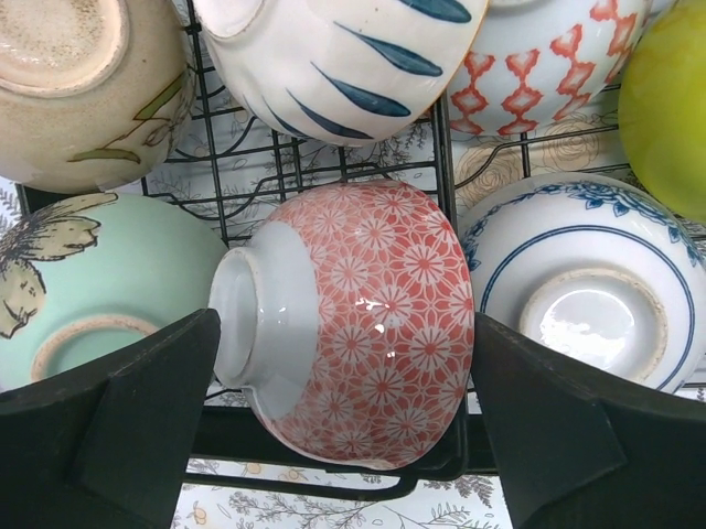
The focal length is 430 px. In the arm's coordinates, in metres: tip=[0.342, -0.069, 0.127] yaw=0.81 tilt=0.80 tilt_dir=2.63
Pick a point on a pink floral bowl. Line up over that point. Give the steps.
Pink floral bowl: pixel (344, 305)
Spot straight below the gripper: (340, 320)
Offset right in the picture ~ 0.007 m
Offset up in the picture ~ 0.010 m
Picture right, in the arm's axes = (cos(yaw), sin(yaw)) = (cos(0.81), sin(0.81)) = (0.689, 0.724)
Picture up, in the arm's axes = (-sin(yaw), cos(yaw)) = (-0.724, 0.689)
Move = offset right * picture right + offset up * picture up = 0.007 * (0.689, 0.724) + 0.010 * (-0.724, 0.689) = (-0.002, 0.012) m
Target = tip + move = (0.342, -0.069) + (-0.002, 0.012) = (0.340, -0.057) m
Length of the move = sqrt((-0.002)**2 + 0.012**2) = 0.012 m
Already lined up (within 0.02 m)? 0.012 < 0.02, so yes
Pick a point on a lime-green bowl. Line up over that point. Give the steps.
Lime-green bowl: pixel (663, 94)
Spot straight below the gripper: (340, 320)
Offset right in the picture ~ 0.112 m
Offset up in the picture ~ 0.082 m
Picture right, in the arm's axes = (cos(yaw), sin(yaw)) = (cos(0.81), sin(0.81)) = (0.689, 0.724)
Picture up, in the arm's axes = (-sin(yaw), cos(yaw)) = (-0.724, 0.689)
Move = offset right * picture right + offset up * picture up = 0.112 * (0.689, 0.724) + 0.082 * (-0.724, 0.689) = (0.018, 0.138) m
Target = tip + move = (0.342, -0.069) + (0.018, 0.138) = (0.360, 0.069) m
Length of the move = sqrt(0.018**2 + 0.138**2) = 0.139 m
Already lined up (within 0.02 m)? 0.139 >= 0.02, so no
